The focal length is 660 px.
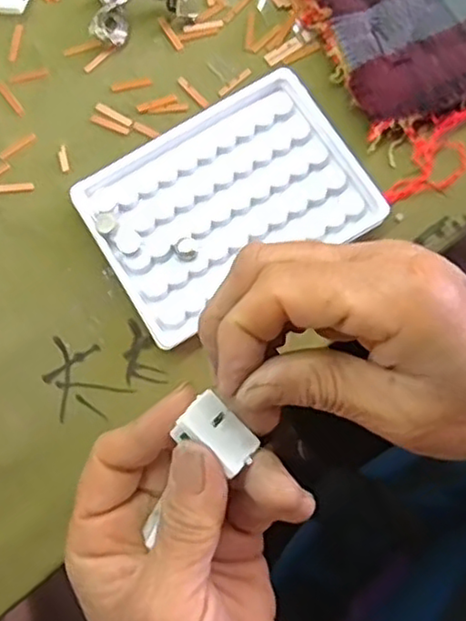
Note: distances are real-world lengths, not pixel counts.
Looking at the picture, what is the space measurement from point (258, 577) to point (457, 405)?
10.7 centimetres

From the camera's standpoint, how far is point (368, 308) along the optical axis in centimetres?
19.9

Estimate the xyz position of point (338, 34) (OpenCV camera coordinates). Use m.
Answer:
(0.054, -0.143, 0.347)

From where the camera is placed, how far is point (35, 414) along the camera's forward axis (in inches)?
12.28

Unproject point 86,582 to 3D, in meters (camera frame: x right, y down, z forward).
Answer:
(-0.053, 0.098, 0.237)

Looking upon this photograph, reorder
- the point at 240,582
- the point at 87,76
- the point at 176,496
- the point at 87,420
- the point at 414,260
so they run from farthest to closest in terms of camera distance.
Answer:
1. the point at 87,76
2. the point at 87,420
3. the point at 240,582
4. the point at 176,496
5. the point at 414,260

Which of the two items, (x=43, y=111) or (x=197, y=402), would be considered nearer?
(x=197, y=402)

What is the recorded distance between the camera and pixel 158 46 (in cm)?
35.5

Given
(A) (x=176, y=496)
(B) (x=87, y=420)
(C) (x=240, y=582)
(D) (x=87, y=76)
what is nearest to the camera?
(A) (x=176, y=496)

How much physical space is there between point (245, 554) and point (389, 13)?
0.27m

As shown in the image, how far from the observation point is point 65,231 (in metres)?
0.33

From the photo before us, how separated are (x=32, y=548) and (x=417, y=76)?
0.29m

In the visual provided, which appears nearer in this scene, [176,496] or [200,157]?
[176,496]

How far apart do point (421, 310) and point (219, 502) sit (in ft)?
0.30

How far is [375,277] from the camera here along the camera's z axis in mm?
201

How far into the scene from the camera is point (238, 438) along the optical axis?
0.23m

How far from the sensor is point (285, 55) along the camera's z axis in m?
0.36

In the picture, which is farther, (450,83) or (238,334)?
(450,83)

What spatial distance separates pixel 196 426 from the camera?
22.4 centimetres

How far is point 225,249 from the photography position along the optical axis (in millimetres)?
326

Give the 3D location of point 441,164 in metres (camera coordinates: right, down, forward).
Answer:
(0.106, -0.075, 0.350)

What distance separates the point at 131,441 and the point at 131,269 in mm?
108

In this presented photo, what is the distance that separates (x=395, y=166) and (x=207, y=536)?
0.22 metres
